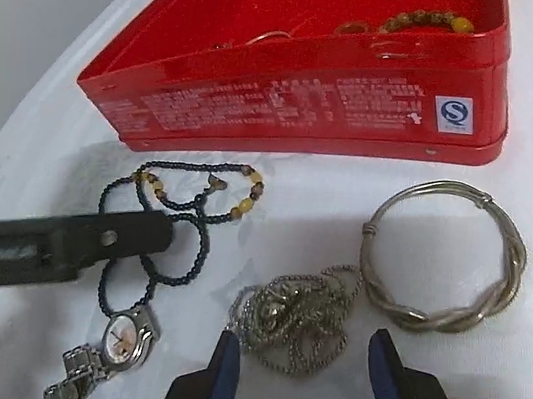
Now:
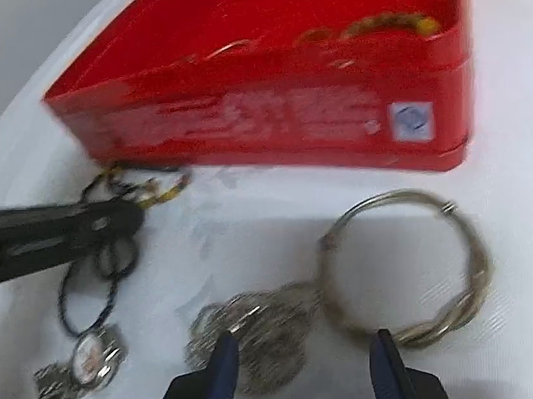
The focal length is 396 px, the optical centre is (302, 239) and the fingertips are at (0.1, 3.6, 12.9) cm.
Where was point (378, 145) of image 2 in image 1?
[420, 137]
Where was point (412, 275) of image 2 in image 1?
[451, 262]
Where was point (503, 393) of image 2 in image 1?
[532, 382]
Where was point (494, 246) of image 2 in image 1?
[526, 238]
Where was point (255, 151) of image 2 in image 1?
[298, 137]
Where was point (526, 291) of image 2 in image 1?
out of view
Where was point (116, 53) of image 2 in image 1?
[149, 38]
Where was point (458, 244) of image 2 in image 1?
[496, 234]
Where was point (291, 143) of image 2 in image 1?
[334, 131]
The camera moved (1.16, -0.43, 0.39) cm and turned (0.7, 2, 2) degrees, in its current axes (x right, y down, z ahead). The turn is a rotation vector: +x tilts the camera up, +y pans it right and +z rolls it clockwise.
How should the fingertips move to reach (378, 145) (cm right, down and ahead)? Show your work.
In image 1: (420, 137)
Lens distortion: too large to triangulate
Depth ≈ 16.3 cm
Right of the camera = (x − centre x) × depth / focal length = (378 − 302) × 16.3 / 396 = 3.1 cm
Down from the camera = (y − centre y) × depth / focal length = (145 − 239) × 16.3 / 396 = -3.9 cm
From the fingertips = (right, down, depth) − fingertips = (3.1, -3.9, 16.3) − (0.1, 3.6, 12.9) = (3.0, -7.5, 3.4) cm
Between the fingers? no
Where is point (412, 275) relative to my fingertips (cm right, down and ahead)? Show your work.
In image 1: (451, 262)
Lens distortion: too large to triangulate
Depth ≈ 14.5 cm
Right of the camera = (x − centre x) × depth / focal length = (412 − 302) × 14.5 / 396 = 4.0 cm
Down from the camera = (y − centre y) × depth / focal length = (275 − 239) × 14.5 / 396 = 1.3 cm
From the fingertips = (right, down, depth) − fingertips = (4.0, 1.3, 14.5) − (0.1, 3.6, 12.9) = (3.9, -2.3, 1.6) cm
Between the fingers? no
